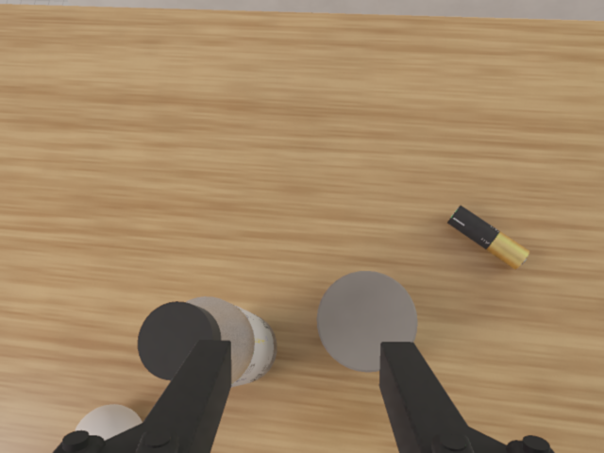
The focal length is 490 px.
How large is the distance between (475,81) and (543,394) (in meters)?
0.209

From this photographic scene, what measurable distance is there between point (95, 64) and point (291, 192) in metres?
0.188

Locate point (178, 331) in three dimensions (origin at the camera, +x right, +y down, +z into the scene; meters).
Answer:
(-0.048, 0.041, 0.189)

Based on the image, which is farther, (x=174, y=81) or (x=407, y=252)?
(x=174, y=81)

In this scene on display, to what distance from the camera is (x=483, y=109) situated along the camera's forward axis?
33.5 cm

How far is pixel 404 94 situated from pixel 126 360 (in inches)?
10.22

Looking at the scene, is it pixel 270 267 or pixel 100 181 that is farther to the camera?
pixel 100 181

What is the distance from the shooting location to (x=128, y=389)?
308 mm

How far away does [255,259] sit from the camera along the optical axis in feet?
1.060

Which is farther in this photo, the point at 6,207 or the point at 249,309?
the point at 6,207

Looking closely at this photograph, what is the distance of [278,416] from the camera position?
0.296m

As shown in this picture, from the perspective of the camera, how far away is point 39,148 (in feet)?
1.185

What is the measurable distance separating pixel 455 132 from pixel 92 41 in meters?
0.286

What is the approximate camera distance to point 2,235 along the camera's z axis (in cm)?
34.5

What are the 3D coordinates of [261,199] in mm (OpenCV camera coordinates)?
(-28, -18, 334)

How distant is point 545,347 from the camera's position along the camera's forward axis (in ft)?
0.956

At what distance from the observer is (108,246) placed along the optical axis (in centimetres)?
33.5
